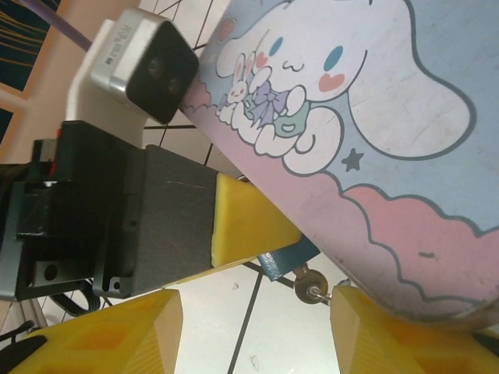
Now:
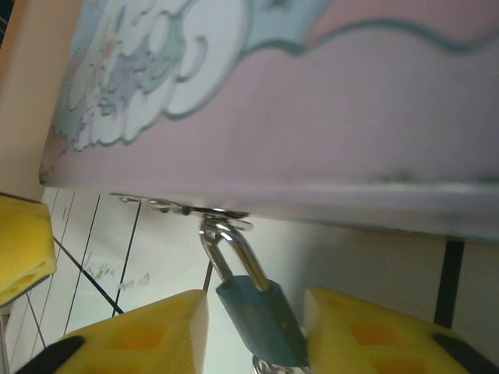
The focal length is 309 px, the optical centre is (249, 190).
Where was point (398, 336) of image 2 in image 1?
on the gripper
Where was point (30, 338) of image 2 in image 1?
hidden
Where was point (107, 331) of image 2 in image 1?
on the gripper
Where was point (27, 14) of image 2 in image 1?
out of view
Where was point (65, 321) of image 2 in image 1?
hidden
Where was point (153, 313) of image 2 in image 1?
on the gripper
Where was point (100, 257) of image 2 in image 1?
hidden
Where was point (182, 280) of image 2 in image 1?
hidden
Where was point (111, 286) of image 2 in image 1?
hidden
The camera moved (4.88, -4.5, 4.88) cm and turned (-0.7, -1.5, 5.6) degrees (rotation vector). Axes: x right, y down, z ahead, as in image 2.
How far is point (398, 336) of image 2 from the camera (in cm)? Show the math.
In image 1: it moves with the camera, so can't triangulate
Estimated depth ≈ 6.7 cm
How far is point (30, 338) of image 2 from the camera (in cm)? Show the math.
In image 1: hidden, so can't triangulate
Estimated depth ≈ 38.3 cm
